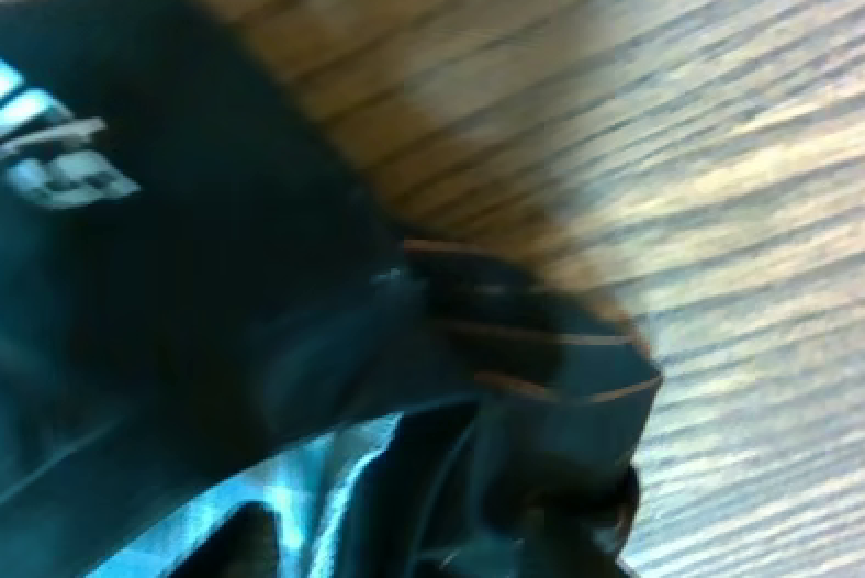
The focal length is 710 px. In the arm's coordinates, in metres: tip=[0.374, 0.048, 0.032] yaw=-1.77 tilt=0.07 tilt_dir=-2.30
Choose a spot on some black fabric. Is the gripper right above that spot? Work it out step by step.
Black fabric: pixel (1, 370)
Going straight down, the gripper lands at: (384, 378)
Offset right in the picture ≈ -0.060 m
Offset up in the picture ≈ 0.012 m
Picture right, in the arm's axes = (cos(yaw), sin(yaw)) = (cos(-1.77), sin(-1.77)) = (-0.198, -0.980)
Picture up, in the arm's axes = (-sin(yaw), cos(yaw)) = (0.980, -0.198)
Move = offset right * picture right + offset up * picture up = -0.060 * (-0.198, -0.980) + 0.012 * (0.980, -0.198) = (0.024, 0.056) m
New position = tip + move = (0.374, 0.048) + (0.024, 0.056) = (0.398, 0.104) m
Distance to move = sqrt(0.024^2 + 0.056^2) = 0.061 m
Lined up (within 0.02 m)? 0.061 >= 0.02, so no
